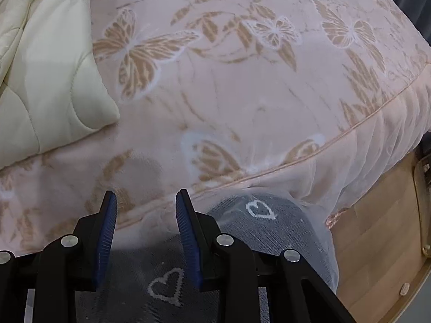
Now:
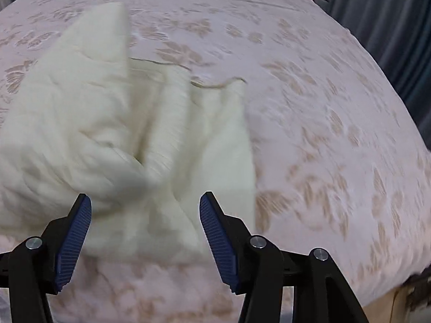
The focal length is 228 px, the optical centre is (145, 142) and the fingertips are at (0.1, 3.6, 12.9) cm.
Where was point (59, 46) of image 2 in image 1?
out of view
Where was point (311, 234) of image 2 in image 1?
[228, 69]
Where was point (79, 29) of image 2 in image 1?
out of view
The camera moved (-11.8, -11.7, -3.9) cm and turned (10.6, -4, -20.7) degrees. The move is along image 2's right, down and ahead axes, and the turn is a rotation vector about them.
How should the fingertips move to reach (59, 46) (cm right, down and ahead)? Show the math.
In image 1: out of view, so can't triangulate
Estimated depth ≈ 23.0 cm
Right of the camera ≈ -9.8 cm
Down from the camera ≈ -11.0 cm
From the fingertips = (right, down, depth) − fingertips = (-9.8, -11.0, 23.0) − (0.1, 3.6, 12.9) = (-9.9, -14.6, 10.1) cm
Would the fingertips close on that exact spot? no
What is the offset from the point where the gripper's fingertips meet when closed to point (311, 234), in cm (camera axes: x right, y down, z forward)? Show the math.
In image 1: (228, 69)
Lens distortion: too large to triangulate
Estimated depth ≈ 22.0 cm
Right of the camera ≈ 21.5 cm
Down from the camera ≈ 11.9 cm
From the fingertips = (right, down, depth) − fingertips = (21.5, 11.9, 22.0) − (0.1, 3.6, 12.9) = (21.4, 8.3, 9.1) cm
Would the fingertips close on that exact spot? no
